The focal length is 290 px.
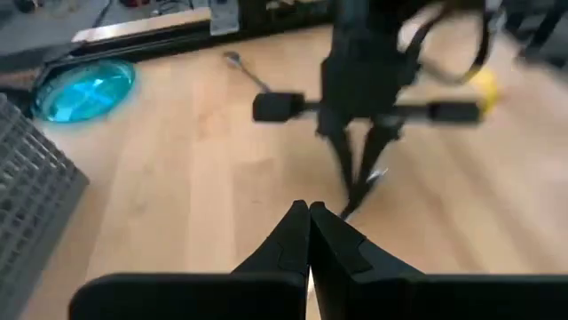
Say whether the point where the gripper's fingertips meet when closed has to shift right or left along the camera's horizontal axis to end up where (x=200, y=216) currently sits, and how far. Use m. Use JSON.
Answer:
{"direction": "left", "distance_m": 0.097}

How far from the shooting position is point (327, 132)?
0.808ft

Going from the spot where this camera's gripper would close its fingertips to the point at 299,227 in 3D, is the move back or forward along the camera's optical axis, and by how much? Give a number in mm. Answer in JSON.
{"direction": "back", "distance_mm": 29}

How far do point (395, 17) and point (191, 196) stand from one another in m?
0.25

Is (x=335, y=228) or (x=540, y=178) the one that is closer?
(x=335, y=228)

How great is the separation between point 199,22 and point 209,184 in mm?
367

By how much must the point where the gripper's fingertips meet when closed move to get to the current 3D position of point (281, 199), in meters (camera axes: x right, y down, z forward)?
(-0.015, 0.018, 0.181)

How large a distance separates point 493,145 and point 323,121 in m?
0.20

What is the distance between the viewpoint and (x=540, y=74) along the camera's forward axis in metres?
0.36

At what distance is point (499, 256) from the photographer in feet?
0.76

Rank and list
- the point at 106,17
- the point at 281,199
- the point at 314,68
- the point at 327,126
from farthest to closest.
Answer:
1. the point at 106,17
2. the point at 314,68
3. the point at 281,199
4. the point at 327,126

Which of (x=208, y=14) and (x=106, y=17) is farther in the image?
(x=106, y=17)

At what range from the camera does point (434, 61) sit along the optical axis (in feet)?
1.33

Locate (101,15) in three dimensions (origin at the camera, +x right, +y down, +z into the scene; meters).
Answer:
(-1.719, -1.370, 2.647)

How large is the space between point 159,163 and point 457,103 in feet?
1.02

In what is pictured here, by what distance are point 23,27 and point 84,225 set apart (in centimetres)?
352.0

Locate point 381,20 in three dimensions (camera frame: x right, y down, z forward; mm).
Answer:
(72, -107, 216)

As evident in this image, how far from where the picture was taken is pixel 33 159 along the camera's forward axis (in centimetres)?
26.6

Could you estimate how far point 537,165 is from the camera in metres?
0.28

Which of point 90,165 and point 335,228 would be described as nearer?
point 335,228

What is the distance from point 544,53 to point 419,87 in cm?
17.9

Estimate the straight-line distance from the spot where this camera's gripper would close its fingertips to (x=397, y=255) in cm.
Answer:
16.8

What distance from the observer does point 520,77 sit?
364mm

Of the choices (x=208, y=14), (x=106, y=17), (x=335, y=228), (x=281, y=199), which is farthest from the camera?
(x=106, y=17)

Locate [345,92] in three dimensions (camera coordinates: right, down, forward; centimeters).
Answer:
(4.8, -5.7, 23.1)

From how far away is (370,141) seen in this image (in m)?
0.24

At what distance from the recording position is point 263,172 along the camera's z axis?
12.42 inches
